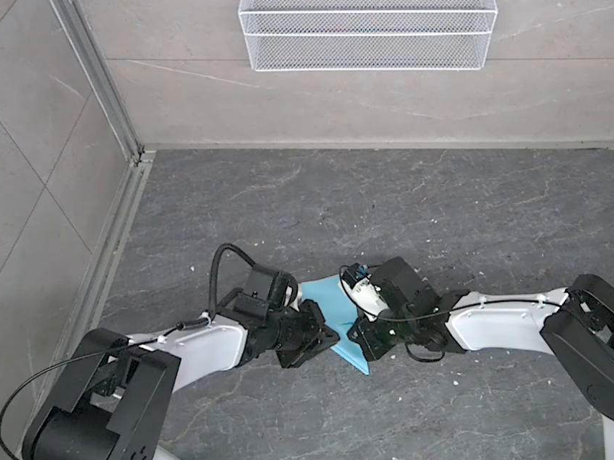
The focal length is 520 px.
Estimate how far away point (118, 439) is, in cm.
44.1
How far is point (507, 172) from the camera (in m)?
1.193
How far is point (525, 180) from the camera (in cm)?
117.7
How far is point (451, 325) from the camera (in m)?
0.678
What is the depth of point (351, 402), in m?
0.860
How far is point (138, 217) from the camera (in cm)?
111.0
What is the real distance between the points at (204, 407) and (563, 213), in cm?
79.7
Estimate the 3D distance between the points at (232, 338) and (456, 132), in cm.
79.2
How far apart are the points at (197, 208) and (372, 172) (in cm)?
39.2
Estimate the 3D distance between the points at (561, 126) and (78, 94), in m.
1.057
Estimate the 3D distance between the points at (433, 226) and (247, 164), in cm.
44.5
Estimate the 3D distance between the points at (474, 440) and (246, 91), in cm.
81.9
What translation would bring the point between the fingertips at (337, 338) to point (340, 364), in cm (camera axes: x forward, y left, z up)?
-0.6, -0.5, -4.4
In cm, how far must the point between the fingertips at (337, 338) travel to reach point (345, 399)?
10.1
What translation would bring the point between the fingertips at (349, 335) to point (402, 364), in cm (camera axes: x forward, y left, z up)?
-3.0, -9.1, -4.2
